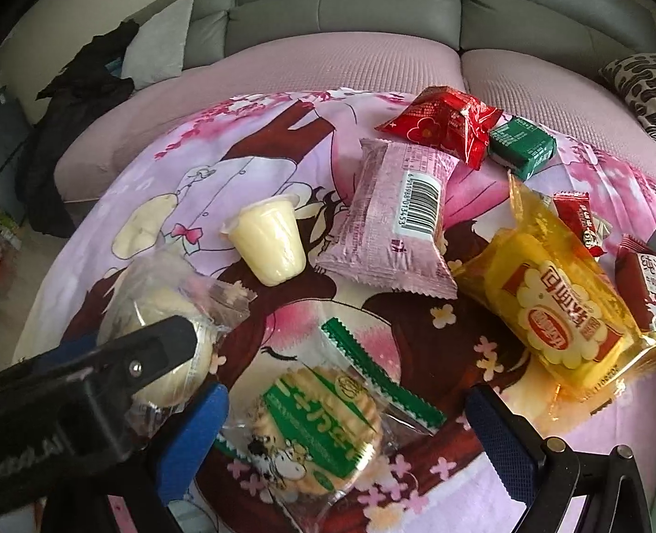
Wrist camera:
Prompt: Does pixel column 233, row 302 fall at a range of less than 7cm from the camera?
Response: No

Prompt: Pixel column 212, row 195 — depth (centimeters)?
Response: 18.9cm

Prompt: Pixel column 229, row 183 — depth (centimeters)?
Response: 19.3cm

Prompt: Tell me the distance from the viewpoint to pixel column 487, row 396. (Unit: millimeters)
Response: 83mm

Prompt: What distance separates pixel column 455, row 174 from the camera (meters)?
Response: 0.178m

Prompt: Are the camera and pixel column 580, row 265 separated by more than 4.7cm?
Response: Yes

